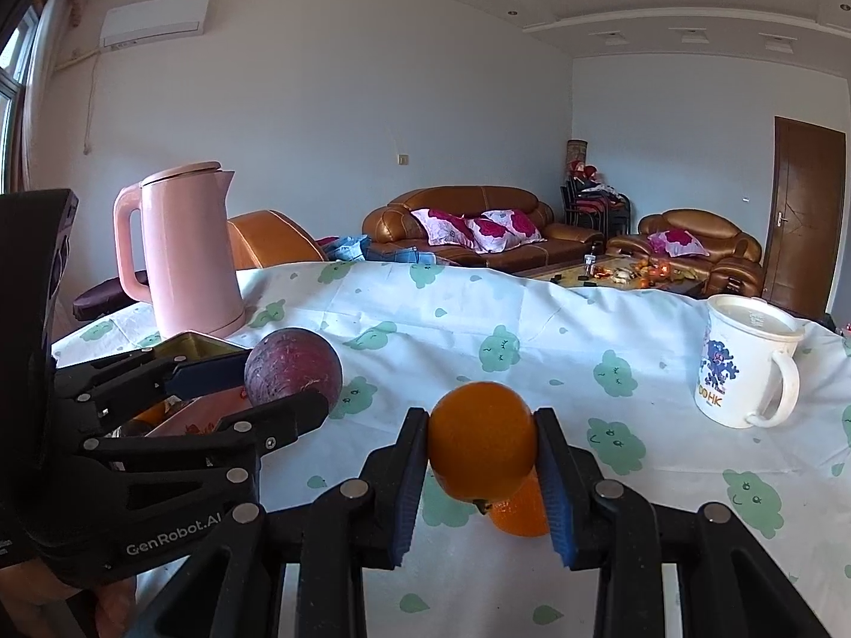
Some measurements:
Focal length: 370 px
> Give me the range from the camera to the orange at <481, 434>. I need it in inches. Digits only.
4.0
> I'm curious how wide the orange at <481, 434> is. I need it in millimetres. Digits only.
34
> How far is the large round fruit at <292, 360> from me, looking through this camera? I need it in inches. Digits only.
5.9
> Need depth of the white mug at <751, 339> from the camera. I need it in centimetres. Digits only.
22.5
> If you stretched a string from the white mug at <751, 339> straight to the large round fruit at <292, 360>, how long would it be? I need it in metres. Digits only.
0.302
